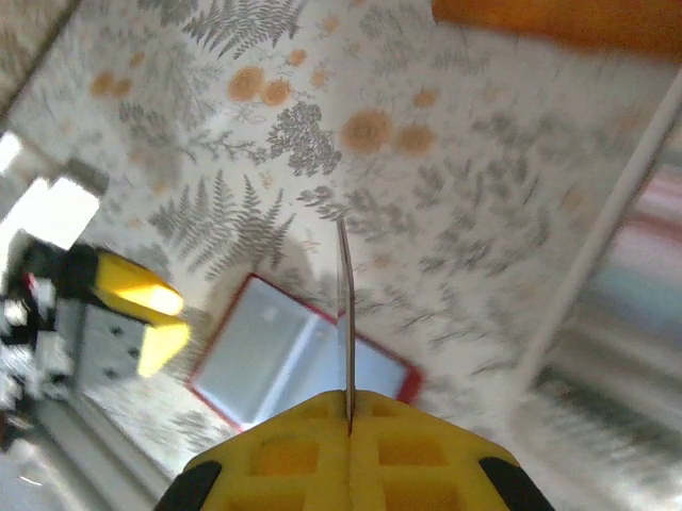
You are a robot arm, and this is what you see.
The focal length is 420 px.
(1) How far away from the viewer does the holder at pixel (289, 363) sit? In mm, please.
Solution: 294 millimetres
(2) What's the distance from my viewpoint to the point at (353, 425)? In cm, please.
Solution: 7.5 centimetres
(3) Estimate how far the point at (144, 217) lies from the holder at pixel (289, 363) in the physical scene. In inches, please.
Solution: 8.7 inches
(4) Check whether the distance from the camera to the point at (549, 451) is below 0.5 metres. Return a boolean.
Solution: True
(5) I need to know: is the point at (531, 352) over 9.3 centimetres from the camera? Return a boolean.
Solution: True
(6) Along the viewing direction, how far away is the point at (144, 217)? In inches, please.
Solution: 15.8 inches
